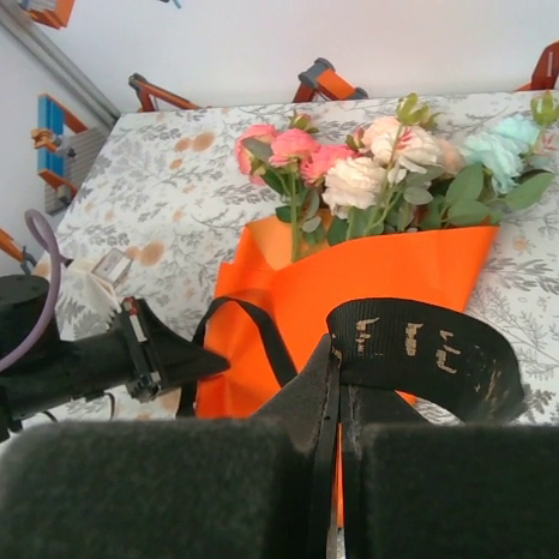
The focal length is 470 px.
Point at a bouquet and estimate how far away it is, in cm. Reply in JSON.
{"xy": [395, 179], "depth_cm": 47.1}
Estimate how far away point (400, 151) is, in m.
0.48
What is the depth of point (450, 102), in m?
0.61
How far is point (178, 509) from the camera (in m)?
0.03
